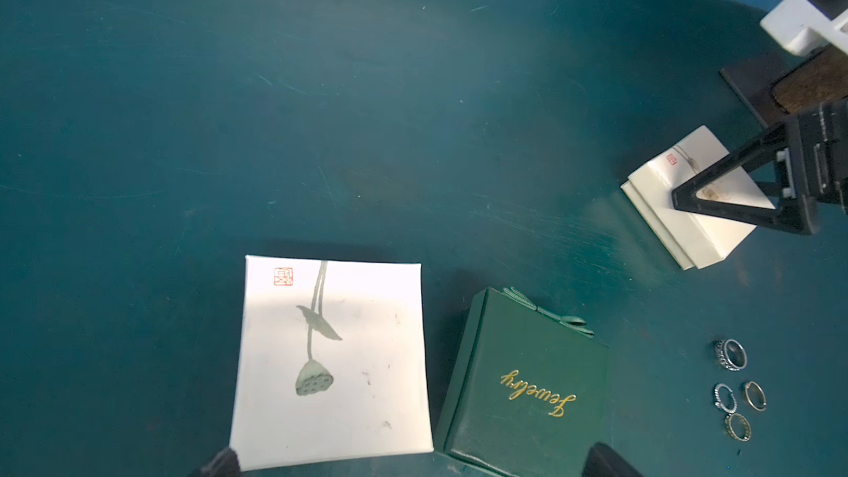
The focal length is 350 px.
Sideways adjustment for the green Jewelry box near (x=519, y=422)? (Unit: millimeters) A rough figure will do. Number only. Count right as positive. +53
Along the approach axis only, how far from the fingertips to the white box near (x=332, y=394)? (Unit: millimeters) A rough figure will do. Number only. 47
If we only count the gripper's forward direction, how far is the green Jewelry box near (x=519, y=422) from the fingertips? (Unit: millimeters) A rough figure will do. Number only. 55
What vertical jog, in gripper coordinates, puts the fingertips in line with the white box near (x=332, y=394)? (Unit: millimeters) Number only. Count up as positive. -36
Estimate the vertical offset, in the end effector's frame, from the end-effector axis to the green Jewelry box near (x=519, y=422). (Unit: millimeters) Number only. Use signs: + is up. -63
